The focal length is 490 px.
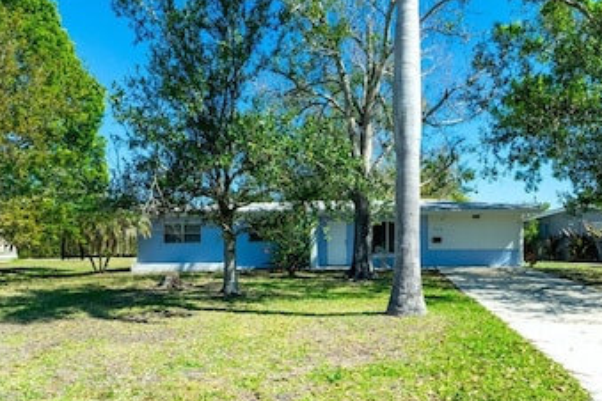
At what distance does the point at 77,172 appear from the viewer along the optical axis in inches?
582

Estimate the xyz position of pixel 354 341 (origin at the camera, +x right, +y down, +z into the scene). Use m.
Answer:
(0.79, 2.05, 6.82)

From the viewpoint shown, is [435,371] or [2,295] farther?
[2,295]

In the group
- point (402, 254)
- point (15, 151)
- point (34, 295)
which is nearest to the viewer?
point (402, 254)

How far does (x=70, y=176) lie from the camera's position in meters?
12.9

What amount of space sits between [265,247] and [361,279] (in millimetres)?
6193

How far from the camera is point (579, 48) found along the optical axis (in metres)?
12.7

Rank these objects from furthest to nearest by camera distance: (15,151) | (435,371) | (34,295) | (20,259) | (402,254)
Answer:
1. (20,259)
2. (15,151)
3. (34,295)
4. (402,254)
5. (435,371)

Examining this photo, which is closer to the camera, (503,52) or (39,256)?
(503,52)

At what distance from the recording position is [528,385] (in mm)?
4698

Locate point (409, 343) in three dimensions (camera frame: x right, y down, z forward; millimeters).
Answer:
(1536, 2021, 6576)

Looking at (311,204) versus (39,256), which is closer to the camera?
(311,204)

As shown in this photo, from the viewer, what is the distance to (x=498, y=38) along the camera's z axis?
14342 mm

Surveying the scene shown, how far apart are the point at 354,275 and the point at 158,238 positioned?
8.88 meters

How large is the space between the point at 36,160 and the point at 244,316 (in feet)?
37.1

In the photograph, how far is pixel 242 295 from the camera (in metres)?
12.1

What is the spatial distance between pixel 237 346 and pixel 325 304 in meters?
4.10

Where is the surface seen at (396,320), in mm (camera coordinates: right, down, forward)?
(1684, 2100, 8190)

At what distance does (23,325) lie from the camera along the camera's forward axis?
882cm

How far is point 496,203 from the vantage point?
68.0 ft

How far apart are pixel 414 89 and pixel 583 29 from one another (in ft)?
25.3

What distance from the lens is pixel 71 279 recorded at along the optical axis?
18215 mm

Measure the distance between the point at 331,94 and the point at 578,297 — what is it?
373 inches
